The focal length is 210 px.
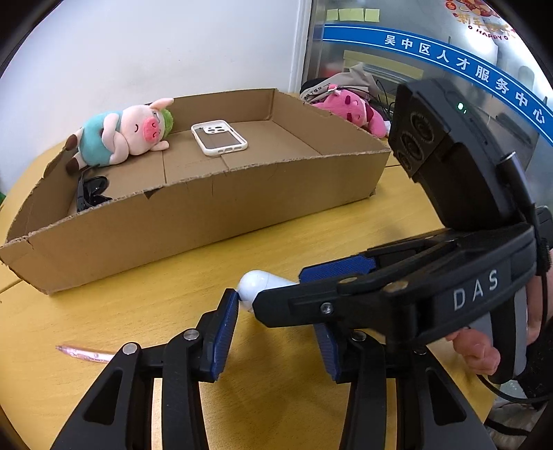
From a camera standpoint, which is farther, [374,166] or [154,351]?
[374,166]

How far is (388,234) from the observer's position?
23.5cm

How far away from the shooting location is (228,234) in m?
0.195

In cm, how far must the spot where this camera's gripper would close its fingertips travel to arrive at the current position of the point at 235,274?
5.8

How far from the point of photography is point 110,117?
0.733ft

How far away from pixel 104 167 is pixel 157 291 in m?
0.297

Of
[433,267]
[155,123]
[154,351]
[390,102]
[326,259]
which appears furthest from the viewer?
[390,102]

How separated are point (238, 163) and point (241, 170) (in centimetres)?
16.9

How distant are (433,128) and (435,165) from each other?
2.4cm

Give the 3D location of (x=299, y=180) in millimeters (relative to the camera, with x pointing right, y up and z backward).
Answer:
(22, 51, -181)

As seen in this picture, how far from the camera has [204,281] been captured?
17.0cm

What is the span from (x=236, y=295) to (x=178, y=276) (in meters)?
0.083

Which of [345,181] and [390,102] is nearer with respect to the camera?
[345,181]

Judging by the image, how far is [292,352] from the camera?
0.450ft

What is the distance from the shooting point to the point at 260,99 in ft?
1.349

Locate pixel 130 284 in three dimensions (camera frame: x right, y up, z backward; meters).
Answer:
(-0.129, -0.041, -0.156)

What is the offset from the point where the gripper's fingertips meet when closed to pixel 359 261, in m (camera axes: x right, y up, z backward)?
(0.061, 0.019, -0.010)

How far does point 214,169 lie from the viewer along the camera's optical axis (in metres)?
0.279

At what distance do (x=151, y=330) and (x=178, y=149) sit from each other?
30.3 centimetres

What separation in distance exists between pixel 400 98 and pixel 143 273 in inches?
9.09

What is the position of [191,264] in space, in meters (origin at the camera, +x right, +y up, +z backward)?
(-0.074, -0.024, -0.180)

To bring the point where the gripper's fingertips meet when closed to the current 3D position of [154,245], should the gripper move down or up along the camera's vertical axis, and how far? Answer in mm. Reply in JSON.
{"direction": "up", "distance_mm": 29}

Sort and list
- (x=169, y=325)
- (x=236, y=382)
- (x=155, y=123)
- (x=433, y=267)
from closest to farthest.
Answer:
(x=433, y=267), (x=236, y=382), (x=169, y=325), (x=155, y=123)

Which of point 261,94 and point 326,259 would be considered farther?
point 261,94

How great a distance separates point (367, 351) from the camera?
0.066m

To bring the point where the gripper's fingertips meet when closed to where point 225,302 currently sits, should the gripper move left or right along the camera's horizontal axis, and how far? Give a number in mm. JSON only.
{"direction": "left", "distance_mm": 24}

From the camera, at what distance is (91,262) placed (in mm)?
128
